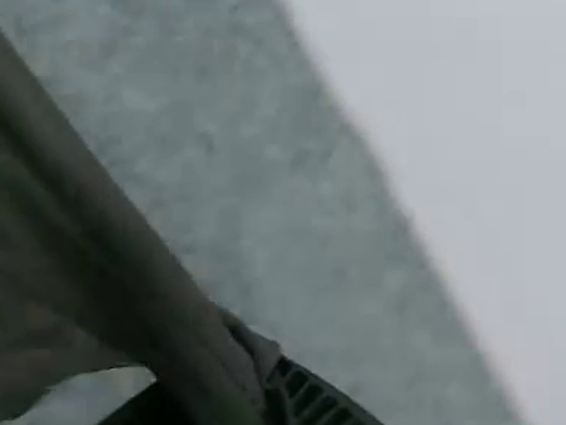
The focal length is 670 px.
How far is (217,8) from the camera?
0.351m

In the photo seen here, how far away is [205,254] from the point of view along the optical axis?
0.316 m

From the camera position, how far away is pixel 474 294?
1.474 ft

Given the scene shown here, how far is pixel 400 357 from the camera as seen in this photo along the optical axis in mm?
414

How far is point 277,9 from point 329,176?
9.7 centimetres

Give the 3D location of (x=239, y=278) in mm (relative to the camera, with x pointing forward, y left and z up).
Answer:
(329, 21, -33)

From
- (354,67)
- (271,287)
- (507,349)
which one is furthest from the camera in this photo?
(507,349)

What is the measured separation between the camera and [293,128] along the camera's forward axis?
14.86 inches

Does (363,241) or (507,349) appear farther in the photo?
(507,349)

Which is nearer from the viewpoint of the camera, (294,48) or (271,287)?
(271,287)

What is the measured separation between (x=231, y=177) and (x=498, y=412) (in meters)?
0.296

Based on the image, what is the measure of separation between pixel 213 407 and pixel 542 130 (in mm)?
289

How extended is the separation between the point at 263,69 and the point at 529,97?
0.457ft

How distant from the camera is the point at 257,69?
36.5 cm

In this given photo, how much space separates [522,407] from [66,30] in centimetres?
41.1

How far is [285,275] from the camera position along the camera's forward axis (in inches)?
13.89

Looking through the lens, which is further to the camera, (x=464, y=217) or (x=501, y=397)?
(x=501, y=397)

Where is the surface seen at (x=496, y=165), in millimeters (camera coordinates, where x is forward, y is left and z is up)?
(377, -121, 26)

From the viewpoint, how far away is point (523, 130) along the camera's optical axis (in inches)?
13.98

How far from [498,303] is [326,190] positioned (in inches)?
5.98

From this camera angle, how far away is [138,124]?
0.991ft

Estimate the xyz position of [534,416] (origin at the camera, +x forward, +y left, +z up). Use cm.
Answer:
(49.7, -19.1, -15.5)

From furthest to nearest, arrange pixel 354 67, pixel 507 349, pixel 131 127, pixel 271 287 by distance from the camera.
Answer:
pixel 507 349, pixel 354 67, pixel 271 287, pixel 131 127
